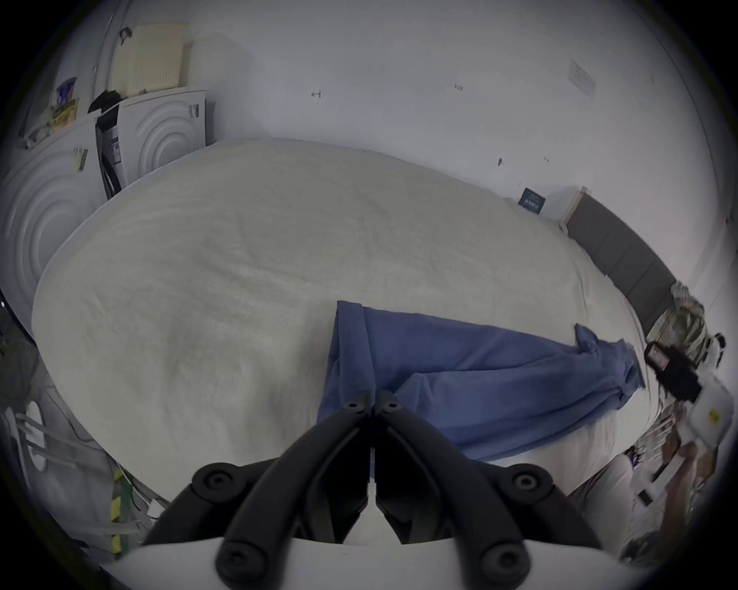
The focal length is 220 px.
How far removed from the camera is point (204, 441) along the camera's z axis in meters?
0.117

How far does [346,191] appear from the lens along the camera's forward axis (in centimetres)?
44.0

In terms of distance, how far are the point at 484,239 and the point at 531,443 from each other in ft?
1.348

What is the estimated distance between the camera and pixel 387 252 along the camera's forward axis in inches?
12.60

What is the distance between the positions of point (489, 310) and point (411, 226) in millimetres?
209

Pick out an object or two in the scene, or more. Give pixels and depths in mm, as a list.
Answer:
- fabric (479, 378): 198 mm

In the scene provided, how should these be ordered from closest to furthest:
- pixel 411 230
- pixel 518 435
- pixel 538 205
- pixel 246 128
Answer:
pixel 518 435 < pixel 411 230 < pixel 246 128 < pixel 538 205

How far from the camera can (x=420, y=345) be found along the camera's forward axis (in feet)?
0.675

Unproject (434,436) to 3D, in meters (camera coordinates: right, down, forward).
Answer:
(0.023, 0.049, 0.064)

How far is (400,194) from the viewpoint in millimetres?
500

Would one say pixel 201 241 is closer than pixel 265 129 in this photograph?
Yes

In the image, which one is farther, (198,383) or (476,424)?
(476,424)

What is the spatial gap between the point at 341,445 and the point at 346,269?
0.230 m

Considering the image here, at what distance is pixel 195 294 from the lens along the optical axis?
0.199 metres

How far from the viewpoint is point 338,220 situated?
0.353m

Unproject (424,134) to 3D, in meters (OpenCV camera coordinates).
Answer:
(0.264, -0.783, 0.856)

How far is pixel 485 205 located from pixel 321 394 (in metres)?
0.799

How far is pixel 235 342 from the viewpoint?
18.0cm
